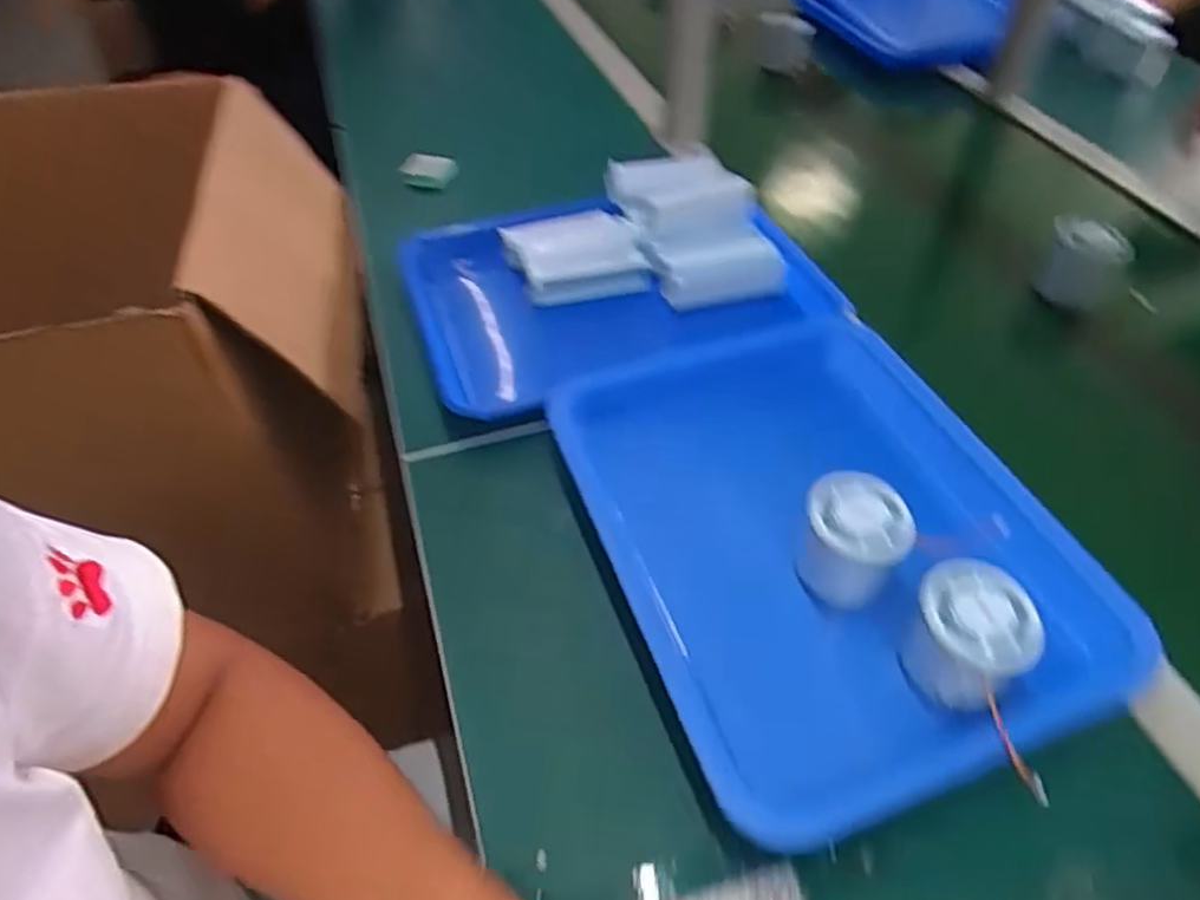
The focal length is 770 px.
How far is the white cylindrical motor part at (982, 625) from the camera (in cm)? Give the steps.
Endpoints: (973, 558), (973, 711)
Physical size ≈ 8.1 cm
Size in the image = 711 - 558 = 153 px
Distance = focal length × physical size / size in the image = 770 × 8.1 / 153 = 40.8 cm
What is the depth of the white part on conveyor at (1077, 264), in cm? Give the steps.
Endpoints: (1099, 221), (1069, 312)
Physical size ≈ 8.5 cm
Size in the image = √((1099 - 1069)² + (312 - 221)²) = 96 px
Distance = focal length × physical size / size in the image = 770 × 8.5 / 96 = 68.2 cm
